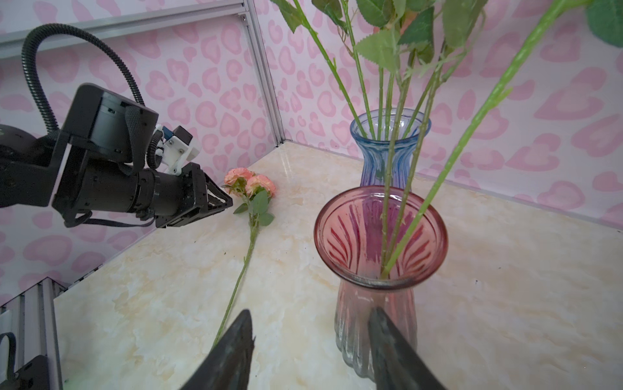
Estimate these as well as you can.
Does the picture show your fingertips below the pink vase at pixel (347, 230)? Yes.
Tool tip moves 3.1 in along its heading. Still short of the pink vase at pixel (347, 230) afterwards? Yes.
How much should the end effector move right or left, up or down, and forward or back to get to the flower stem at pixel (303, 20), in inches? 0.1 in to the left, 5.6 in up, 9.5 in forward.
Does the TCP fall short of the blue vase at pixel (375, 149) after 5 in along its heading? Yes.
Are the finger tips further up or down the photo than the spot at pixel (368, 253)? Down.
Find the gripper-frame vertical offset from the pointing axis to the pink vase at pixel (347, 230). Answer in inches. 1.3 in down.
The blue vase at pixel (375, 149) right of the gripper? Yes.
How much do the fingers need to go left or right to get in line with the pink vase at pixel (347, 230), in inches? 1.5 in to the right.
